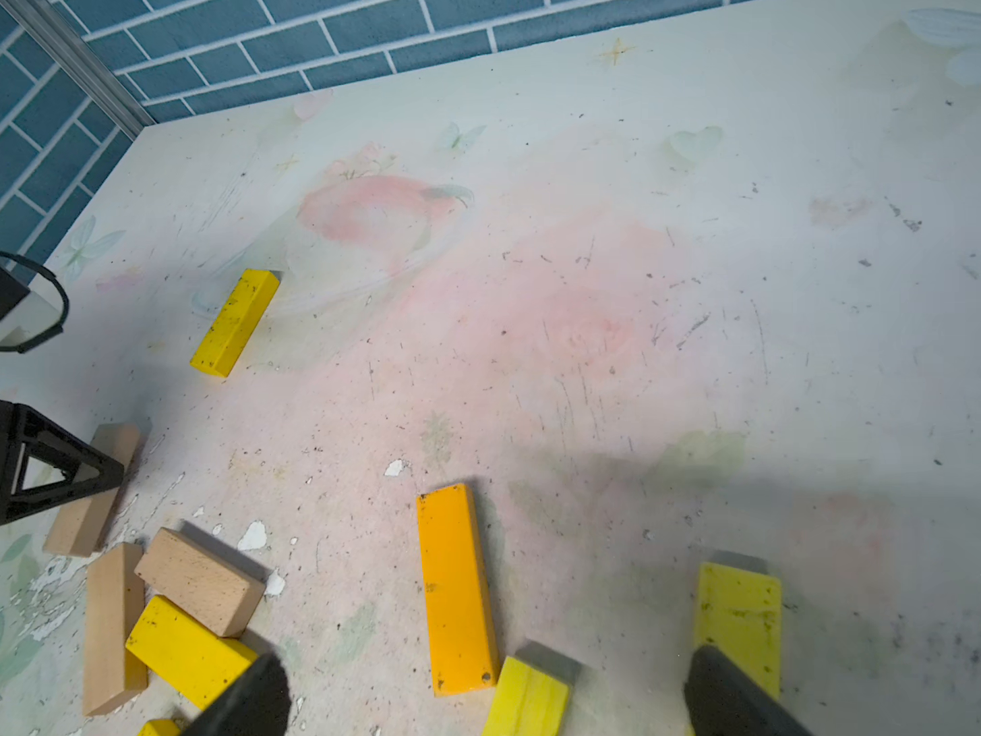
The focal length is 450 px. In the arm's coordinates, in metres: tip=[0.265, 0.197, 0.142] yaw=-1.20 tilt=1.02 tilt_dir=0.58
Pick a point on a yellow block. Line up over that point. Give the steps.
Yellow block: at (523, 726)
Spot straight below the gripper: (570, 678)
Gap right in the image ≈ -0.018 m
Gap up in the image ≈ -0.017 m
Image right, in the arm's axes = (cos(yaw), sin(yaw)) = (cos(-1.20), sin(-1.20)) = (0.362, -0.932)
Image up, in the arm's axes = (-sin(yaw), cos(yaw)) = (0.932, 0.362)
Move = gap right × image right + gap up × image up = -0.018 × (0.362, -0.932) + (-0.017) × (0.932, 0.362) = (-0.022, 0.011) m
Goal = tip + move = (0.265, 0.197) + (-0.022, 0.011) = (0.243, 0.208) m
Length of the move = √((-0.022)² + 0.011²) = 0.025 m
Lined up before moving (within 0.02 m)? 0.025 ≥ 0.02, so no
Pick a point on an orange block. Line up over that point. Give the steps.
Orange block: at (455, 591)
Spot straight below the gripper: (570, 678)
Gap right in the image ≈ -0.049 m
Gap up in the image ≈ 0.033 m
Image right, in the arm's axes = (cos(yaw), sin(yaw)) = (cos(-1.20), sin(-1.20)) = (0.362, -0.932)
Image up, in the arm's axes = (-sin(yaw), cos(yaw)) = (0.932, 0.362)
Move = gap right × image right + gap up × image up = -0.049 × (0.362, -0.932) + 0.033 × (0.932, 0.362) = (0.013, 0.058) m
Goal = tip + move = (0.265, 0.197) + (0.013, 0.058) = (0.278, 0.255) m
Length of the move = √(0.013² + 0.058²) = 0.059 m
Lined up before moving (within 0.02 m)? 0.059 ≥ 0.02, so no
